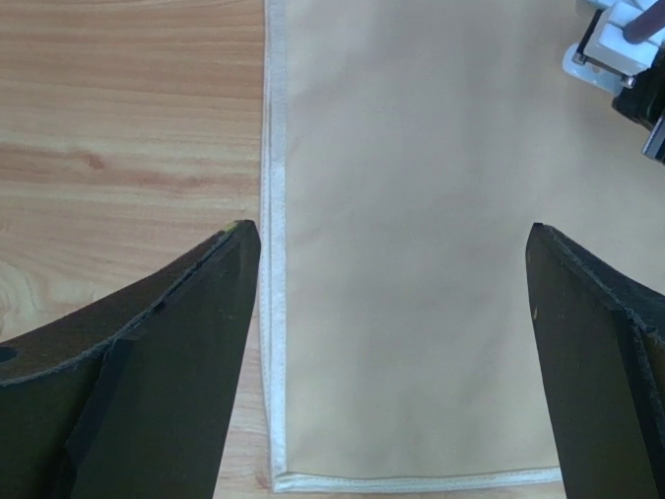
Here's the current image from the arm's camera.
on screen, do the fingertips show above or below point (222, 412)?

above

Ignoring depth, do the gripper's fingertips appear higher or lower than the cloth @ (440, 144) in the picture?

lower

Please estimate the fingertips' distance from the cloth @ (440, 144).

23.2 centimeters

